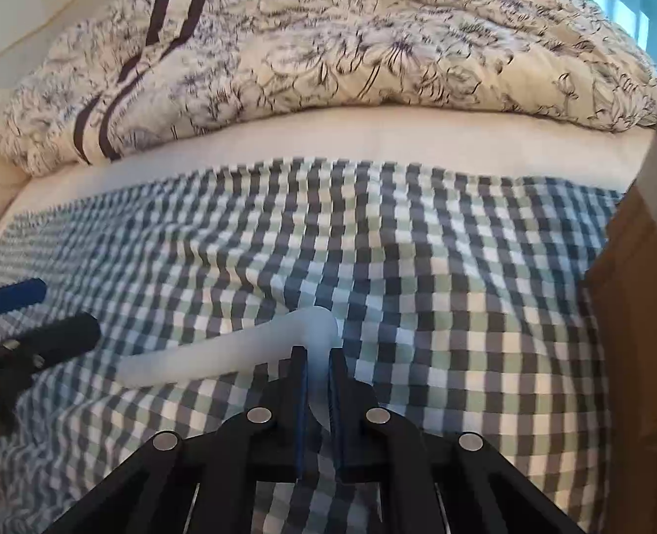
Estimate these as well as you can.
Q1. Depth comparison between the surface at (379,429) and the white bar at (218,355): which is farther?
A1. The white bar at (218,355) is deeper.

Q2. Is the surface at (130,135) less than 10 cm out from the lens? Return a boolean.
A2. false

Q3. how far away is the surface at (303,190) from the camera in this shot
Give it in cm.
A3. I'd say 22.3 cm.

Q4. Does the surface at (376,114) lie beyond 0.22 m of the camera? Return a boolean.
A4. true

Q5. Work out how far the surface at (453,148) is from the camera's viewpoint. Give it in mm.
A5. Roughly 239 mm from the viewpoint.

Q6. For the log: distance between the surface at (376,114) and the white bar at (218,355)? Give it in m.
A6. They're about 0.278 m apart.

